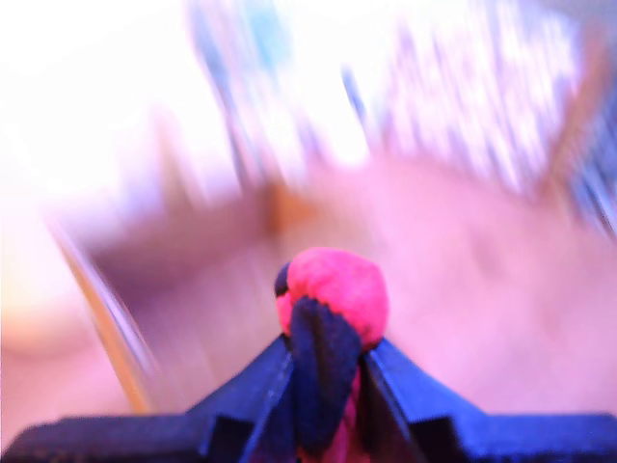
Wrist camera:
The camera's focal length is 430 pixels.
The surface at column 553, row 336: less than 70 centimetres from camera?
Yes

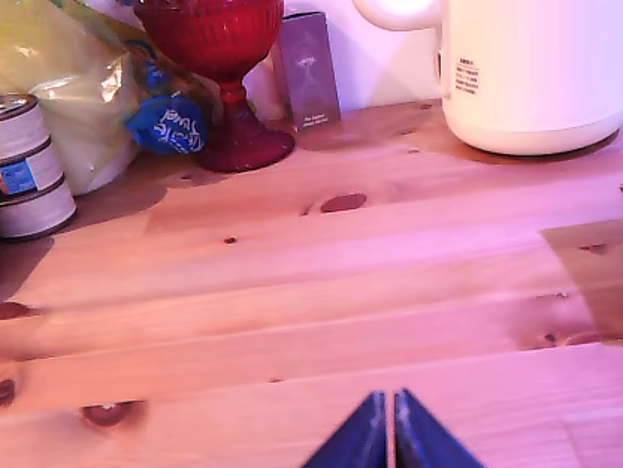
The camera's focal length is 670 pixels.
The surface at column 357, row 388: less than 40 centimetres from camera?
Yes

